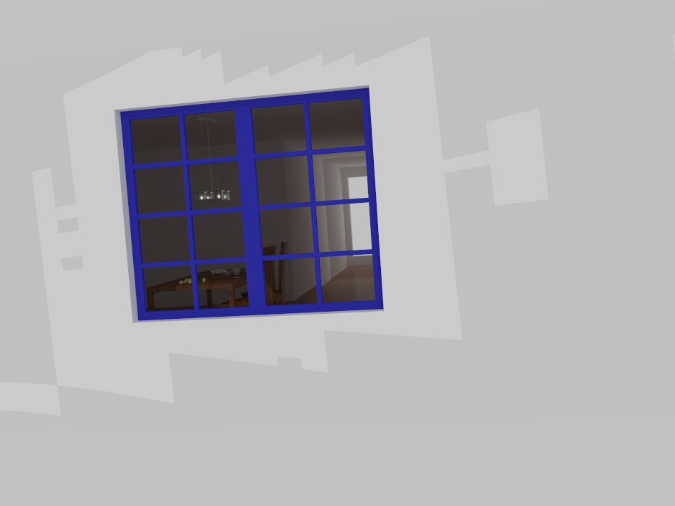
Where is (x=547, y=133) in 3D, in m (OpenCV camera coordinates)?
(1.27, -0.73, 3.83)

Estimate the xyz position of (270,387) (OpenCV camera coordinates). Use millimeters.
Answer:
(-444, 887, 4173)

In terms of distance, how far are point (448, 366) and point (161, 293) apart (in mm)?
6655

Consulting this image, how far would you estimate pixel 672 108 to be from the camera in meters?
3.72

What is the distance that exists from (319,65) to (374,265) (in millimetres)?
1318

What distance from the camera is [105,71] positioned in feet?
13.7

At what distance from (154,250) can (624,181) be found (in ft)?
24.4

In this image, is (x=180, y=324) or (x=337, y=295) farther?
(x=337, y=295)

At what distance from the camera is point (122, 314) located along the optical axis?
428cm

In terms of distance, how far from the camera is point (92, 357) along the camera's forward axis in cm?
433

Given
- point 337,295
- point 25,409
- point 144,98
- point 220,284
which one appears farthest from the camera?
point 337,295

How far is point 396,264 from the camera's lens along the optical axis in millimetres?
4005

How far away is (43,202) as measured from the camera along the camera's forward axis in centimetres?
430

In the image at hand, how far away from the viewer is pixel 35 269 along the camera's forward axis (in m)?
4.34

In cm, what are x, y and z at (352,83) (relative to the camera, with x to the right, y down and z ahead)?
(10, -107, 396)

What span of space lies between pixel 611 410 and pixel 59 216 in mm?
3795

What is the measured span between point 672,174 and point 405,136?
160 centimetres

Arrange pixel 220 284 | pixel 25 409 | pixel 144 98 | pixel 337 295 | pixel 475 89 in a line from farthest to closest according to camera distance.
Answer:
1. pixel 337 295
2. pixel 220 284
3. pixel 25 409
4. pixel 144 98
5. pixel 475 89

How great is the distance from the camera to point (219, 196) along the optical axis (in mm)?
6951

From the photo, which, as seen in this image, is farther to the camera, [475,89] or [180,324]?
[180,324]

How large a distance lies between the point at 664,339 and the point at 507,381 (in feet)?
3.17

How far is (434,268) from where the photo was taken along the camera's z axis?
13.0 feet

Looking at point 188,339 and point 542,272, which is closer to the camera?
point 542,272
